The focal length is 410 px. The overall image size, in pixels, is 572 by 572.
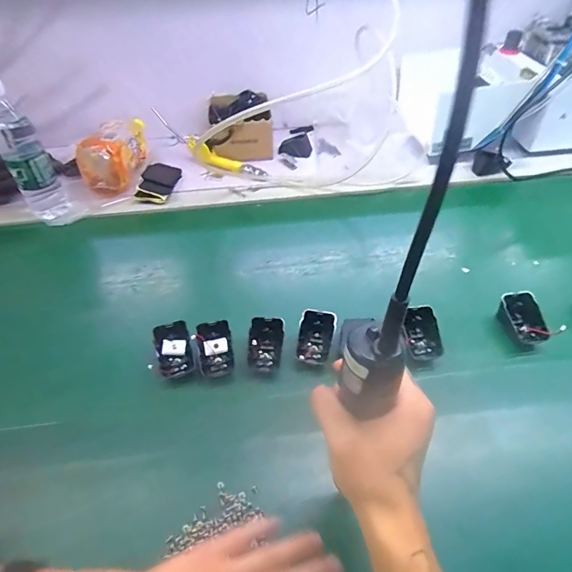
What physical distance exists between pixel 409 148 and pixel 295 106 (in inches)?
10.15

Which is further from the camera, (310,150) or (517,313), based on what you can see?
(310,150)

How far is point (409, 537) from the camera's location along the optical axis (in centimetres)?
26.3

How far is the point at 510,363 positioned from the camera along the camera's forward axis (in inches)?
20.94

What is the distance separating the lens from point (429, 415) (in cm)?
28.7

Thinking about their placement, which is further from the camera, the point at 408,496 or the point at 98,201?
the point at 98,201

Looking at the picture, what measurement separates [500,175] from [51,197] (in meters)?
0.825

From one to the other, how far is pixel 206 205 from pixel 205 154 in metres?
0.130

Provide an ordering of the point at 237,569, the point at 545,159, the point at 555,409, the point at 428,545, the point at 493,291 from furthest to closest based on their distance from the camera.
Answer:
1. the point at 545,159
2. the point at 493,291
3. the point at 555,409
4. the point at 237,569
5. the point at 428,545

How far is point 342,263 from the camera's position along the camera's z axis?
737 mm

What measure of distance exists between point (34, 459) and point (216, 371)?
0.436 m

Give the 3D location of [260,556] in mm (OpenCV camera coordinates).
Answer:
(-20, 212, 324)

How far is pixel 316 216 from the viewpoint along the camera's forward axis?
74.1 cm

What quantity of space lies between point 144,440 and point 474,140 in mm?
827

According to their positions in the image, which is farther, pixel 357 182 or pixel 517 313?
pixel 357 182

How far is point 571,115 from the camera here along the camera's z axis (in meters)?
0.789

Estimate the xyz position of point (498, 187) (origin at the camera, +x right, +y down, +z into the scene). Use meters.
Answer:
(0.402, -0.186, 0.780)

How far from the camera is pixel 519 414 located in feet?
1.619

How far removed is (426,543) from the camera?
0.270 meters

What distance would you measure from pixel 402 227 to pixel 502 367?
299 mm

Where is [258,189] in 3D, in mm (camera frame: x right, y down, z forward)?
(-52, -181, 777)

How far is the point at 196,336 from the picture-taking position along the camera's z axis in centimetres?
51.2

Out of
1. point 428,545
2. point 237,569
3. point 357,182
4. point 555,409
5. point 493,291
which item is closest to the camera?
point 428,545
